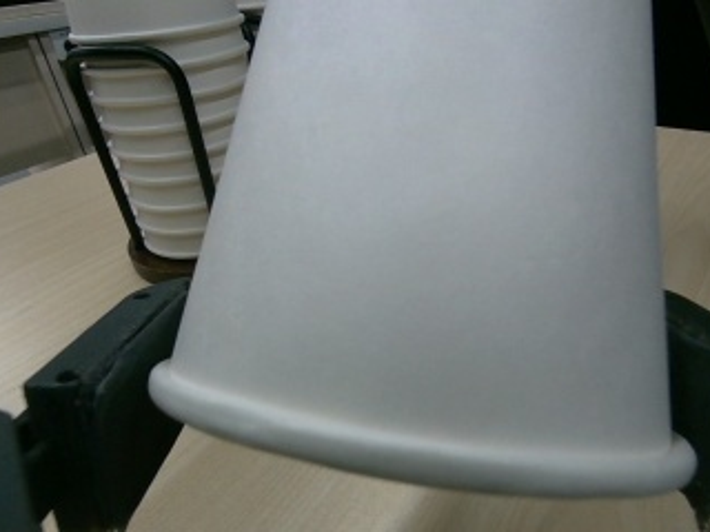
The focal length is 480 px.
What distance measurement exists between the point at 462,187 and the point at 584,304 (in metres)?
0.021

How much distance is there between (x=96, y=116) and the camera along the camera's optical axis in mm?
254

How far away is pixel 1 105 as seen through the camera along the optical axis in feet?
4.574

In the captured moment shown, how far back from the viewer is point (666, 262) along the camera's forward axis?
0.857 ft

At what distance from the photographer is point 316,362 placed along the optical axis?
59 mm

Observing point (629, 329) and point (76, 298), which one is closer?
point (629, 329)

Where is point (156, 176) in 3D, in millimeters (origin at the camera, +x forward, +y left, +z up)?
(255, 105, 48)

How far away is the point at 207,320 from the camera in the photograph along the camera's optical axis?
6.8 cm

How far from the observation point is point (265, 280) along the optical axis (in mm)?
64

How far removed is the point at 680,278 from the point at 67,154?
1.765m

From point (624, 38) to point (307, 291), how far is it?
5.6cm

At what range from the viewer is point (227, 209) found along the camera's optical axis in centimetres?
7.1

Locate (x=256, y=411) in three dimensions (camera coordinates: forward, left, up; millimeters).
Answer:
(59, 12, -18)

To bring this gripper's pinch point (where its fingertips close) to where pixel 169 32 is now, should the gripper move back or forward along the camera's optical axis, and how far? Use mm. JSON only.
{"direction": "forward", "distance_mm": 106}

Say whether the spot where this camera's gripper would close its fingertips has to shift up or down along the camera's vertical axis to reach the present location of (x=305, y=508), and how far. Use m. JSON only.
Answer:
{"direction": "down", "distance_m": 0.076}

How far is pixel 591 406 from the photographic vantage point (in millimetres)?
57

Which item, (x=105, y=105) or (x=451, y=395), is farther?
(x=105, y=105)

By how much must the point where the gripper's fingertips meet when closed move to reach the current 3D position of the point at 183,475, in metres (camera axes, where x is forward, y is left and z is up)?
(0.066, 0.074, -0.071)

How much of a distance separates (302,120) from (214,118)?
19.8cm

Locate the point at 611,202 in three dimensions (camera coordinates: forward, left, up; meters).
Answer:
(0.062, -0.033, 0.008)

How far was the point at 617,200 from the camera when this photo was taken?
6.3cm

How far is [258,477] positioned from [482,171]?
15.6cm

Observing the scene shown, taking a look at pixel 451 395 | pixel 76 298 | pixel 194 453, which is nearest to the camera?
pixel 451 395

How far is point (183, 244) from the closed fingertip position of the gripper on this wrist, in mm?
196

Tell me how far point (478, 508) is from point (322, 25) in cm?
15.4

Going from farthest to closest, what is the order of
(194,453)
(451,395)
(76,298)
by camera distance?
(76,298), (194,453), (451,395)

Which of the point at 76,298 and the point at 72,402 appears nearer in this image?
the point at 72,402
